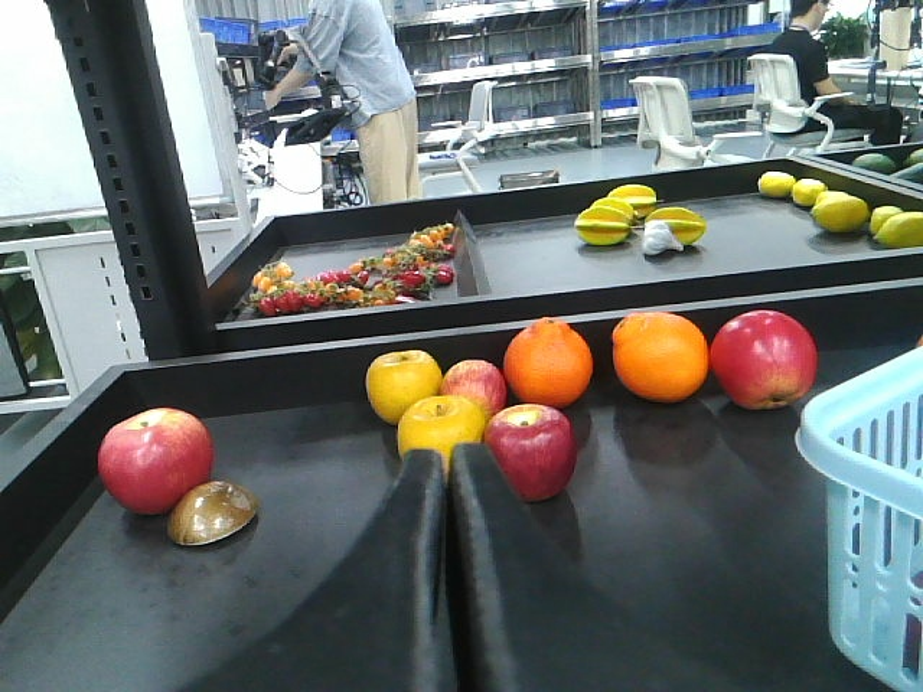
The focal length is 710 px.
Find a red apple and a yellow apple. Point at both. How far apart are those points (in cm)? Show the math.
Red apple: pixel (765, 352), depth ≈ 68.3 cm
Yellow apple: pixel (401, 378), depth ≈ 73.7 cm
Offset across the image ≈ 35.0 cm
Depth offset = 73.7 - 68.3 = 5.4 cm
Straight-line distance = √(offset across the image² + depth offset²) = √(35.0² + 5.4²) = 35.4 cm
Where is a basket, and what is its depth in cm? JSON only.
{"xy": [860, 433], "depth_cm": 42.9}
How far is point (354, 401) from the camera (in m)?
0.83
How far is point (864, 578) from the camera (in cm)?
38.4
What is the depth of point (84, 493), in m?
0.69
